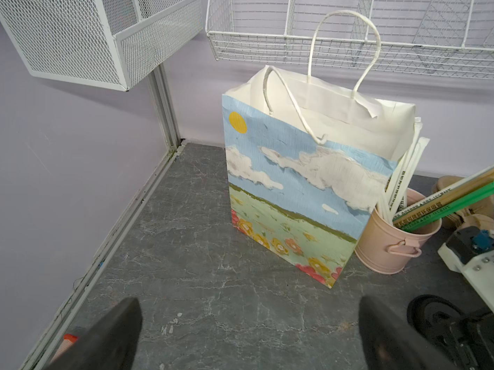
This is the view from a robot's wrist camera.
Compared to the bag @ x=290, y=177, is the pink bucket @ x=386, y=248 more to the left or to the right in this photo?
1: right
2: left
1: right
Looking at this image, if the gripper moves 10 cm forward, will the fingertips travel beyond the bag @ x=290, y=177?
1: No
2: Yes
1: No
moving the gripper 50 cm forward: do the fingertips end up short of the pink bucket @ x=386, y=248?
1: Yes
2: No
2: No
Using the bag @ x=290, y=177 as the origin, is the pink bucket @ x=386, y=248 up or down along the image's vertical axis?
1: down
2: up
1: down
